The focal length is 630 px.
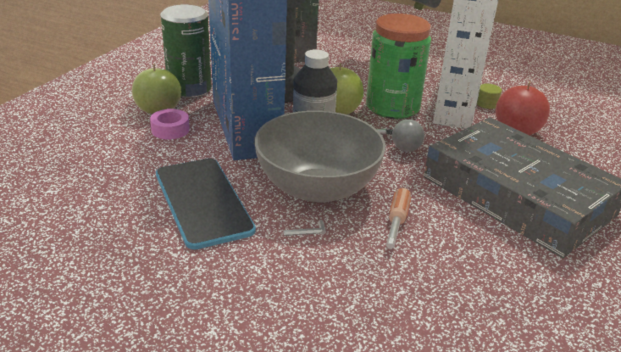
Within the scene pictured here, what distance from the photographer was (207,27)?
894 mm

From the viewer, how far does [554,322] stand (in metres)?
0.58

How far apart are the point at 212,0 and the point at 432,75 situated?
0.41 m

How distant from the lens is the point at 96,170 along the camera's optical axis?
0.76 meters

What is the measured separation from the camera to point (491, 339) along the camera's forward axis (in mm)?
562

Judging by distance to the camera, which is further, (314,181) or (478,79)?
(478,79)

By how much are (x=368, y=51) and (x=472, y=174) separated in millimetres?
465

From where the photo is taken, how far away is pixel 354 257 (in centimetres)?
64.9

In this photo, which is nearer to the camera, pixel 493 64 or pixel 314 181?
pixel 314 181

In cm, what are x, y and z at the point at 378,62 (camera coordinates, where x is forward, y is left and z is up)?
(86.9, -9.5, 15.8)

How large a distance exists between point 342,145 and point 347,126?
0.96 inches

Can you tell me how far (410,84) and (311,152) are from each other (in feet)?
0.62

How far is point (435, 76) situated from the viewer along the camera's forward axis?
3.406 feet

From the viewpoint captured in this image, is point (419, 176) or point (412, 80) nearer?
point (419, 176)

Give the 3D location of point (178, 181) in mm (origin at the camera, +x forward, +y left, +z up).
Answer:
(737, 155, -6)

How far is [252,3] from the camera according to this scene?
68.9cm

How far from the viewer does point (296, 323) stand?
1.869 feet
